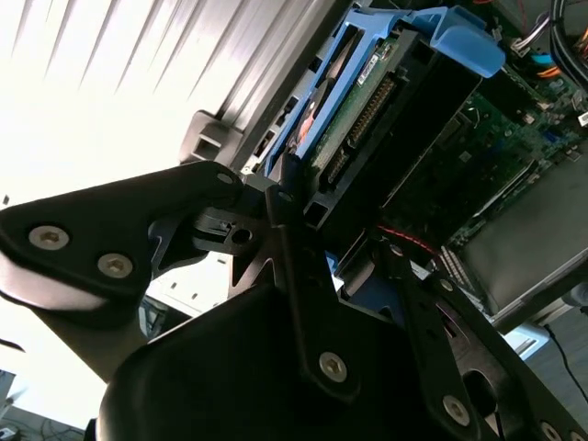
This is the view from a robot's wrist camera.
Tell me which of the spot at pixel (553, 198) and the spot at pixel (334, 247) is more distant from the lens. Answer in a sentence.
The spot at pixel (553, 198) is deeper.
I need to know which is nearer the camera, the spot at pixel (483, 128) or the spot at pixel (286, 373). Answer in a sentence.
The spot at pixel (286, 373) is closest.
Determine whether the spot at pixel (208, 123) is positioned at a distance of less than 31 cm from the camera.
no
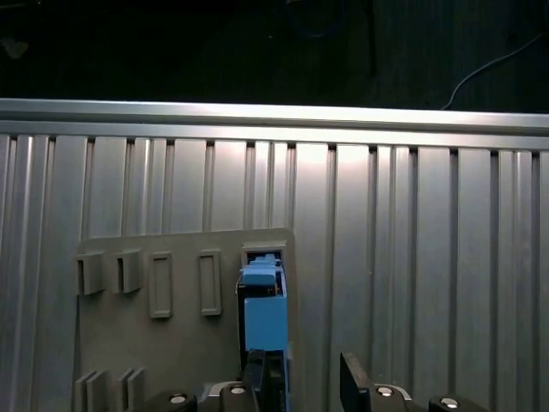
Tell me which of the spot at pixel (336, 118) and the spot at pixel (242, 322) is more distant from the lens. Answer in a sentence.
The spot at pixel (336, 118) is deeper.
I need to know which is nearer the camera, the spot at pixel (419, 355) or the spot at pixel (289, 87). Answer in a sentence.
The spot at pixel (419, 355) is closest.
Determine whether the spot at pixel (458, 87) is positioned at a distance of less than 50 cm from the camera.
no
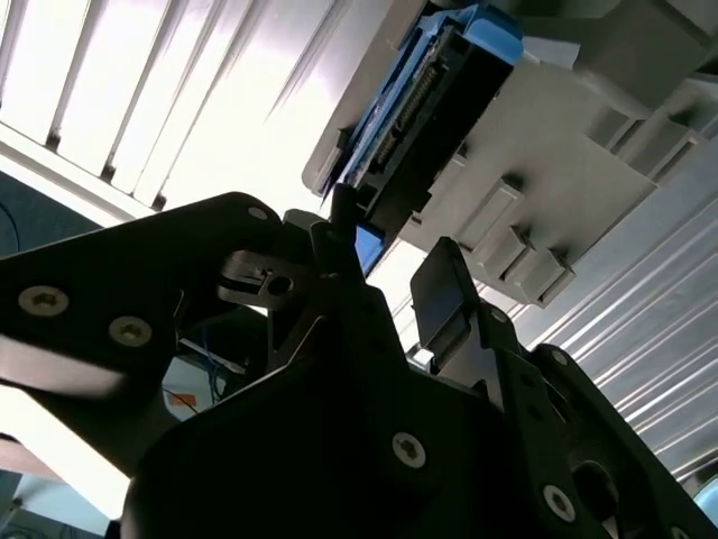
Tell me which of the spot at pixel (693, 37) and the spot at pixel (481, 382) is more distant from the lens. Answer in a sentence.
The spot at pixel (693, 37) is deeper.
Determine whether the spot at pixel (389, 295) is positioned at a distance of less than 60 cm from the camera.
yes
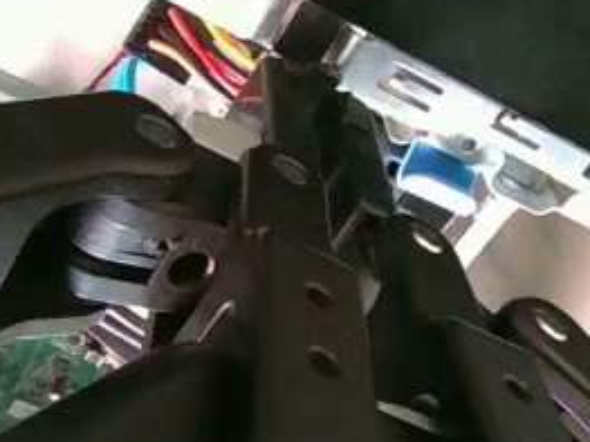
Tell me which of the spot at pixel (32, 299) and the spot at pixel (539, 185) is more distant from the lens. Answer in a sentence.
The spot at pixel (539, 185) is deeper.
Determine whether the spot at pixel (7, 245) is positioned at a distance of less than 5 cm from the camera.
no
